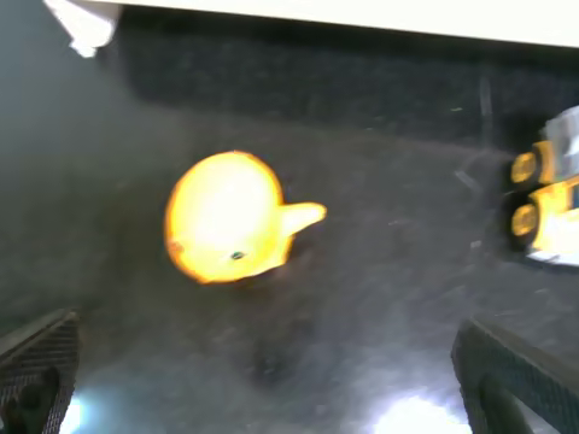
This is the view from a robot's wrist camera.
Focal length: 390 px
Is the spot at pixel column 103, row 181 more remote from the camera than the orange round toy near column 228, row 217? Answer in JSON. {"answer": true}
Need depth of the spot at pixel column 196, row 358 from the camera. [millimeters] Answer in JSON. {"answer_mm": 297}
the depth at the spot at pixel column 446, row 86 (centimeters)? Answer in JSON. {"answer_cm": 36.4}
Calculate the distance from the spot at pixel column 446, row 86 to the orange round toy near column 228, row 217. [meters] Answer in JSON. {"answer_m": 0.268}
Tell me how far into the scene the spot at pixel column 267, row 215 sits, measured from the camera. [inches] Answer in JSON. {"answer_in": 8.0}
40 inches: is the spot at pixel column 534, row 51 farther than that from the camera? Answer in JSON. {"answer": false}
